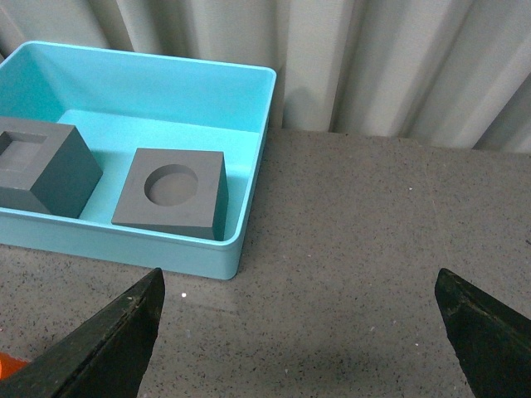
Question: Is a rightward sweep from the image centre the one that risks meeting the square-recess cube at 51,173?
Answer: no

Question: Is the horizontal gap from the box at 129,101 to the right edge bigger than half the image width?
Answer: yes

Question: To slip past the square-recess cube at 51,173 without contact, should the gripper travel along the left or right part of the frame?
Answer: right

